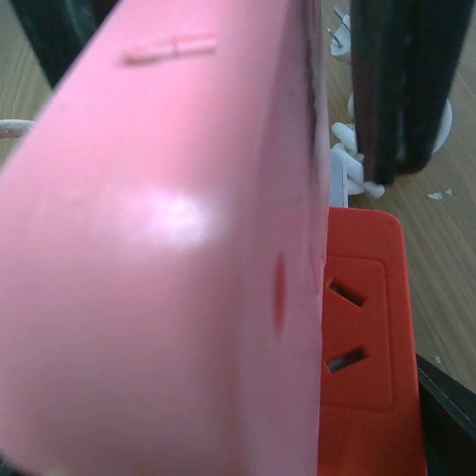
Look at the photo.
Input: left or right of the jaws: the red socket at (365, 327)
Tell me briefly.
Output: Confirmed: right.
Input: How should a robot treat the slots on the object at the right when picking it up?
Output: Grip it by its outer sides and keep the fingertips out of the slots.
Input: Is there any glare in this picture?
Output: Yes, a bright white reflection shows on the glossy surface nearest the camera.
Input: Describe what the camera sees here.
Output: A glossy pink object fills much of the left and centre, very close to the camera, with a red block with angled slots, like a power socket, partly behind it. Dark gripper-like fingers reach in from the top, and some white items and a dark cable lie around on a wood-grain surface.
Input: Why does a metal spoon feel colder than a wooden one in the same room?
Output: Metal conducts heat away from your hand faster than wood does.
